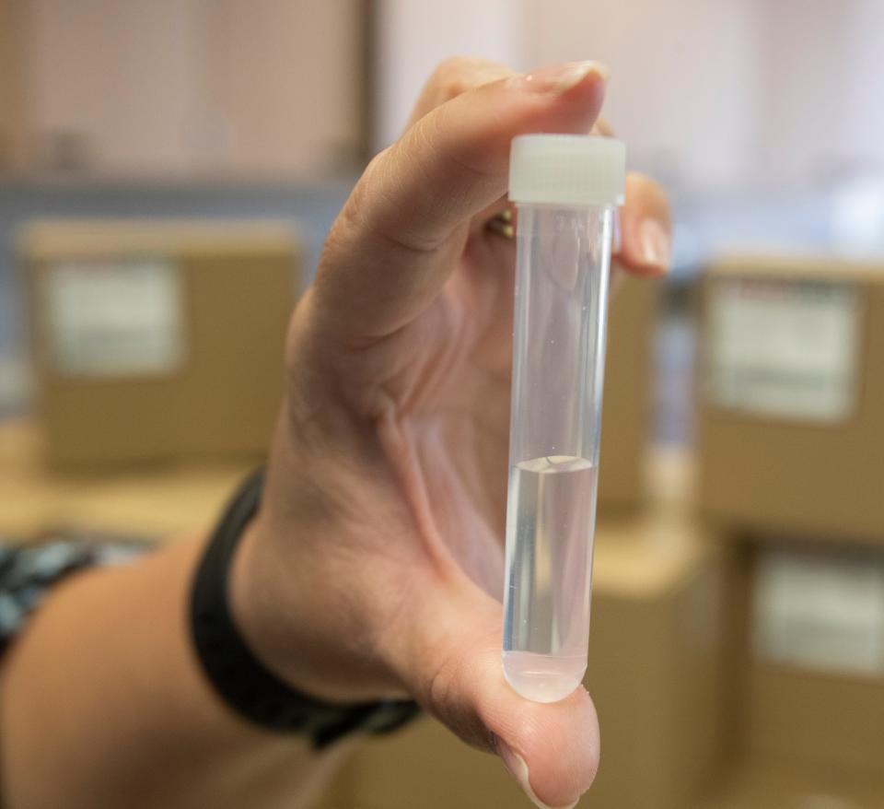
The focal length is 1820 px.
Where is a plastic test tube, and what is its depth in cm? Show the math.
Location: (558, 402)
Edge pixels: (544, 701), (567, 134)
Size in pixels = √((567 - 544)² + (701 - 134)²) = 567 px
Actual size ≈ 9.6 cm
Distance from the camera = focal length · actual size / size in pixels = 1820 · 9.6 / 567 = 30.8 cm
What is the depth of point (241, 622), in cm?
43.9
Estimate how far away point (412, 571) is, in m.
0.375
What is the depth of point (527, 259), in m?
0.304
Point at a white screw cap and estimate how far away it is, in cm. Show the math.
Location: (567, 170)
Edge pixels: (509, 168), (625, 171)
Size in pixels = √((625 - 509)² + (171 - 168)²) = 116 px
Actual size ≈ 1.9 cm
Distance from the camera = focal length · actual size / size in pixels = 1820 · 1.9 / 116 = 29.8 cm
